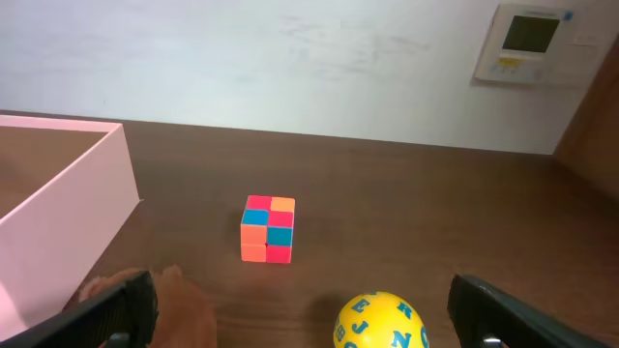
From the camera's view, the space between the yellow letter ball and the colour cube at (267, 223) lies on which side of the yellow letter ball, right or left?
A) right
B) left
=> B
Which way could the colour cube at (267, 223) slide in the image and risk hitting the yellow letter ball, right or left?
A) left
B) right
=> B
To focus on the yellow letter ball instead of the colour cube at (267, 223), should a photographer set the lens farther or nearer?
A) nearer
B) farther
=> A
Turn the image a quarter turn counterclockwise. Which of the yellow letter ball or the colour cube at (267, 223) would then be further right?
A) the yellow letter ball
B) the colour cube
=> A
